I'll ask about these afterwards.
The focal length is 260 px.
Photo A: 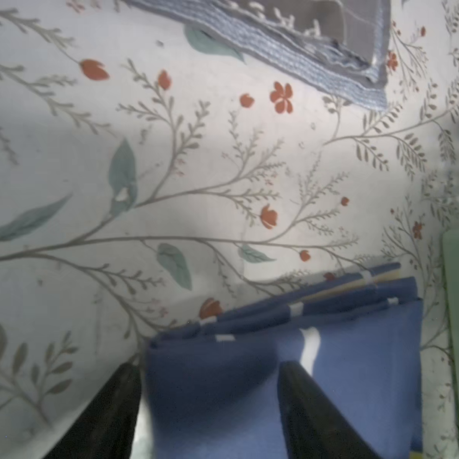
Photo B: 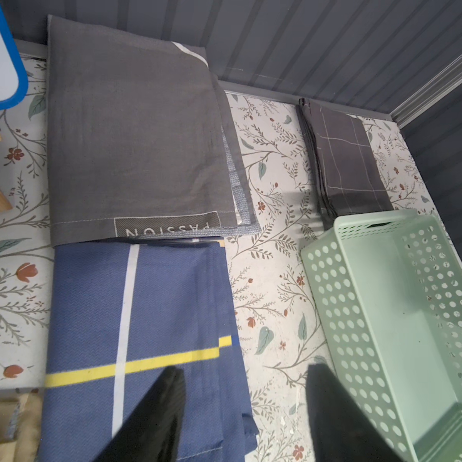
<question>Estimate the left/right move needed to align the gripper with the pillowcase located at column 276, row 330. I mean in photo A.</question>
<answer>right 3.3 cm</answer>
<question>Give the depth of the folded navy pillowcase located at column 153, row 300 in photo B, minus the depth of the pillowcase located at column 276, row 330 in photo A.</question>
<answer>13.4 cm</answer>
